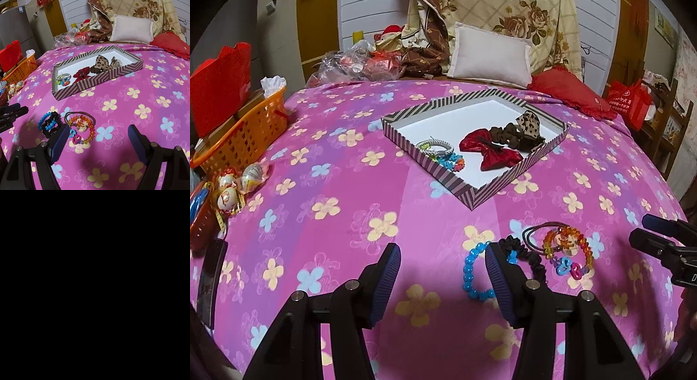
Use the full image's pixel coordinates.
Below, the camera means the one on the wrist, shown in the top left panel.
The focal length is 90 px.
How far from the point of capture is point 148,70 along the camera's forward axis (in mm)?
300

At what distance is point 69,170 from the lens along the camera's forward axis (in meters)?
0.133

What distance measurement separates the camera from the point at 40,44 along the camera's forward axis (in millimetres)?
1428

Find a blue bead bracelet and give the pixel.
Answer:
(43, 119)

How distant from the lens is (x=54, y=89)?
29.1 cm

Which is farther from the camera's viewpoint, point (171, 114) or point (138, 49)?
point (138, 49)

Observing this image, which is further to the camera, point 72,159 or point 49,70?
point 49,70

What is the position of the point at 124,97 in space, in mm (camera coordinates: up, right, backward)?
(-5, 79, -236)

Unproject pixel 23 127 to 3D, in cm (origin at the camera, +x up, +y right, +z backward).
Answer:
(-10.3, -24.3, -23.2)

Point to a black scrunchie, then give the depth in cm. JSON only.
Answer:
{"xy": [52, 126], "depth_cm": 21.0}

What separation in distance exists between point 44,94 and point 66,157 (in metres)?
0.256

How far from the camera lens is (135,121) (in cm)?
18.3

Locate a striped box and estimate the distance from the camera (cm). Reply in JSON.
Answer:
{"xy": [99, 80], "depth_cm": 28.2}

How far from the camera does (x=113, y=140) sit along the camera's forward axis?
0.166 metres

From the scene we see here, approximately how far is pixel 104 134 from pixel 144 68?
288 mm

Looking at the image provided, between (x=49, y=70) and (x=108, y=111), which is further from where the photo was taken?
(x=49, y=70)

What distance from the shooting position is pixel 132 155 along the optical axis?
0.441 feet

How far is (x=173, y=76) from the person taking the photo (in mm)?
254

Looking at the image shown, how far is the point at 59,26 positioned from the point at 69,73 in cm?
126.3

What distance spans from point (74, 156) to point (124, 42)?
0.873 meters
